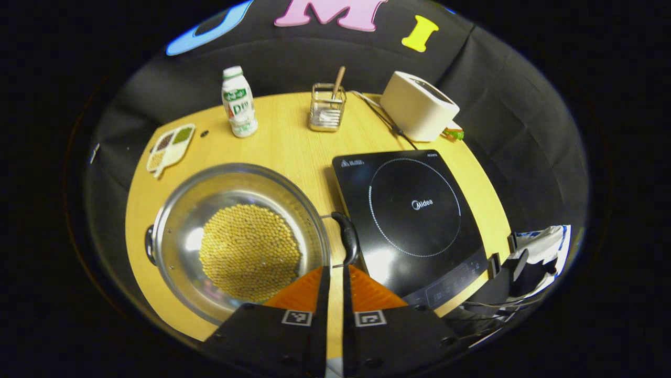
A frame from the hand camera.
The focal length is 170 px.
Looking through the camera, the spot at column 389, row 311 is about 6.3 cm away.
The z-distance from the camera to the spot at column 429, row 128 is 34.7 cm.
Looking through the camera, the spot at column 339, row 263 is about 24.1 cm away.
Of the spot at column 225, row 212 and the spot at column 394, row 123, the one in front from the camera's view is the spot at column 225, row 212.
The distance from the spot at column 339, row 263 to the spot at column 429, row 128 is 40.0 cm.
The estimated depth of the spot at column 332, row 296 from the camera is 21.2 cm.
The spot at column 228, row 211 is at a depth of 25.8 cm.
